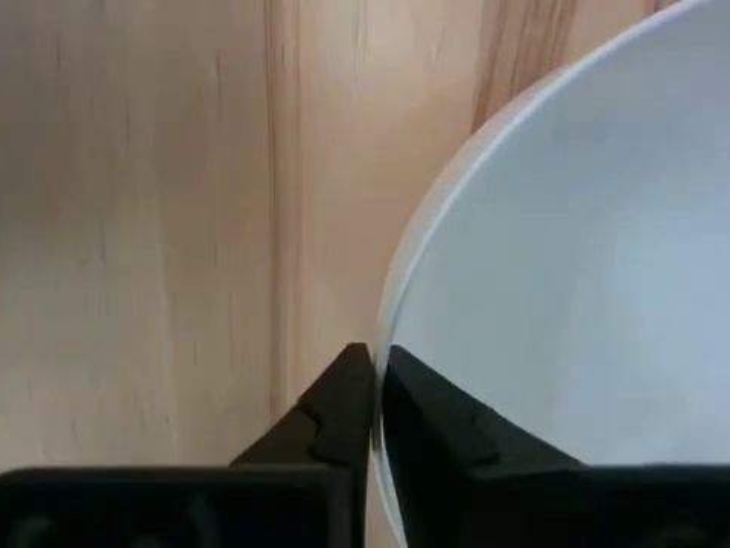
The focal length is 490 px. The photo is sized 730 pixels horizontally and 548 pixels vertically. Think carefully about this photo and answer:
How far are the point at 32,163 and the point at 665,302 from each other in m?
0.190

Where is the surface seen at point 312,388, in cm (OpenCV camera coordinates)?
(-0.9, 1.9, 8.0)

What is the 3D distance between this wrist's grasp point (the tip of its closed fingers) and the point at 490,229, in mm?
43

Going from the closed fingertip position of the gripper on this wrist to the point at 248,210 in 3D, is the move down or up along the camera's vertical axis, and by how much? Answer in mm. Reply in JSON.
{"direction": "up", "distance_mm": 40}

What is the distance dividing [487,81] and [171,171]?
0.097 meters

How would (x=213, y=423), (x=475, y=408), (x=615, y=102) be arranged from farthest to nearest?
(x=213, y=423)
(x=615, y=102)
(x=475, y=408)

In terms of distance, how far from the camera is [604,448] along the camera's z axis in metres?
0.153

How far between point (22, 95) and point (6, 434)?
0.116 metres

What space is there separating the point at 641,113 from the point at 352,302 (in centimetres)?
9.4

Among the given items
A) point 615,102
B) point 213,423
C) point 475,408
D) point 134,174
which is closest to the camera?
point 475,408

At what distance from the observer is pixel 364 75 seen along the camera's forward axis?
14.1cm

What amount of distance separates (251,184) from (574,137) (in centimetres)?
8.8

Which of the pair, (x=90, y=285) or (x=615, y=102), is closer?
(x=615, y=102)

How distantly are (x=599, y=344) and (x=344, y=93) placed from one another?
0.344ft

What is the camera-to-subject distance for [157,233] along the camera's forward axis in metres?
0.148

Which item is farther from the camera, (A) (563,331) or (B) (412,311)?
(A) (563,331)

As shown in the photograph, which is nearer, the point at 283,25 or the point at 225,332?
the point at 283,25

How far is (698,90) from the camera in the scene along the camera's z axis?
11.9 centimetres

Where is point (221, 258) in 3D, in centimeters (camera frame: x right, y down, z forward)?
(-4.6, -0.5, 15.3)

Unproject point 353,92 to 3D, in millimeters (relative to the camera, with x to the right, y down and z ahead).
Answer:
(-4, -52, 143)

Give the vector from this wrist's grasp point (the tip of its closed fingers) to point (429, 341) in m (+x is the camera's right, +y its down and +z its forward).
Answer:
(0.013, -0.004, 0.011)

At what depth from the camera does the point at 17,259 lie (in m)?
0.145

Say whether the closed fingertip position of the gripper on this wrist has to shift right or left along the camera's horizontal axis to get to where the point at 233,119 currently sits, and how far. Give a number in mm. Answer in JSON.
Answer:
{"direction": "left", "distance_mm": 40}

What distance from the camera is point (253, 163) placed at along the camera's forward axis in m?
0.145

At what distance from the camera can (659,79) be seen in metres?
0.115

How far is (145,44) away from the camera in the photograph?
0.131 metres

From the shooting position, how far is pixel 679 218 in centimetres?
14.2
